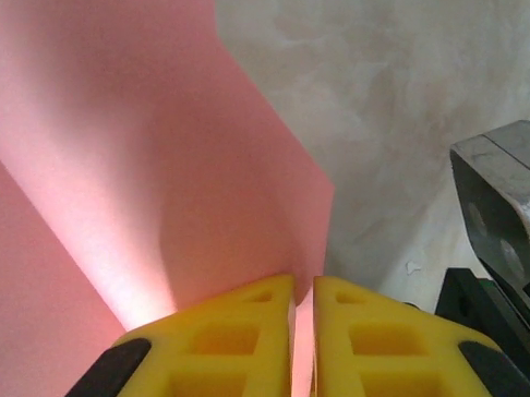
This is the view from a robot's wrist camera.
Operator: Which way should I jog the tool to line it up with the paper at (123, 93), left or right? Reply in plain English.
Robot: The paper at (123, 93)? left.
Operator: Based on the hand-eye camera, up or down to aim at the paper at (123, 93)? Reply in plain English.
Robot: Up.
